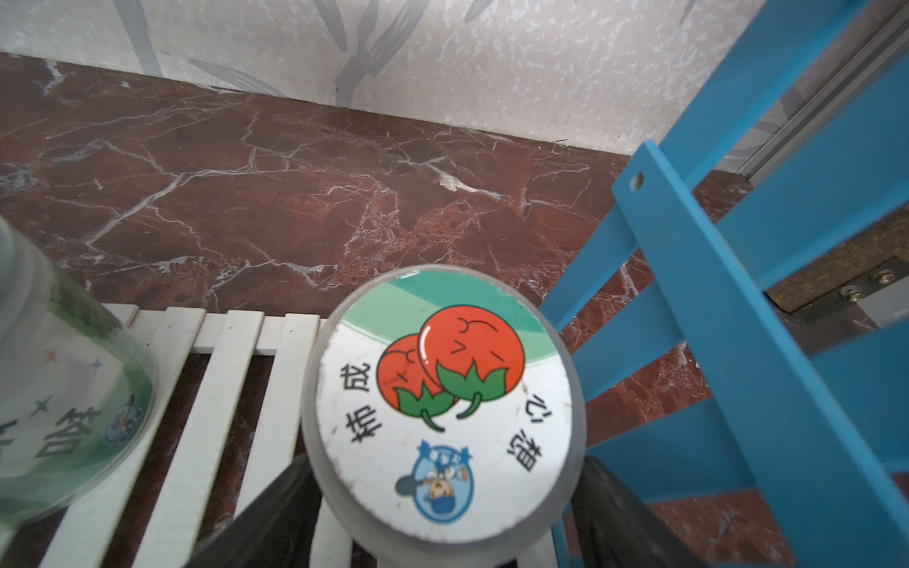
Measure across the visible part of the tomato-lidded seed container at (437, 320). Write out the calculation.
True size ≈ 7.4 cm
Edge pixels: (302, 415), (584, 415)
Apparent size = 584 - 302 = 282 px
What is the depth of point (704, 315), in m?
0.089
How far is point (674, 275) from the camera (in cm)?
9.9
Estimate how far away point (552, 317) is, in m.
0.179
